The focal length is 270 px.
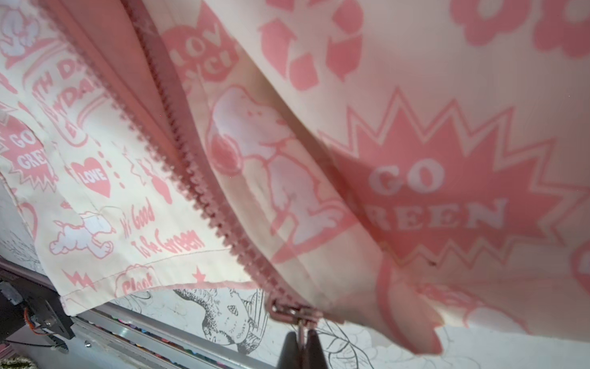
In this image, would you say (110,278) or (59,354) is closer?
(110,278)

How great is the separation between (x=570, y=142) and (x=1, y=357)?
84.7cm

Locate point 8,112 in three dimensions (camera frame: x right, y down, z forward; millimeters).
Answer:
(-164, -38, 161)

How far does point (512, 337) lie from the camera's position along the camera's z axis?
0.332 feet

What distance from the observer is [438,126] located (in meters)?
0.069

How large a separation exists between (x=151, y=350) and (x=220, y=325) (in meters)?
0.127

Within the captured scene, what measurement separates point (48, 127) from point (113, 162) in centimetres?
4.5

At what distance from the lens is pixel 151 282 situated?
0.160m

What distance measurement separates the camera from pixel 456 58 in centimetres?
6.4

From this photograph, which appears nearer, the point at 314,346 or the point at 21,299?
the point at 314,346

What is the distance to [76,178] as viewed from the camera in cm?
15.7

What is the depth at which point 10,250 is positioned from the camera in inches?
12.90

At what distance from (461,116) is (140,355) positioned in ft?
1.134

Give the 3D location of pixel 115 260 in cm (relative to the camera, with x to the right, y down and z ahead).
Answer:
(-11.1, 4.5, 16.9)

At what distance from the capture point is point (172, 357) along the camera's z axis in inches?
9.72

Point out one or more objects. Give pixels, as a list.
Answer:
- slider (284, 310)

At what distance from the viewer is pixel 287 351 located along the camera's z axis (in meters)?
0.081

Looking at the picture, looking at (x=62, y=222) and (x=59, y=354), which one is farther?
(x=59, y=354)
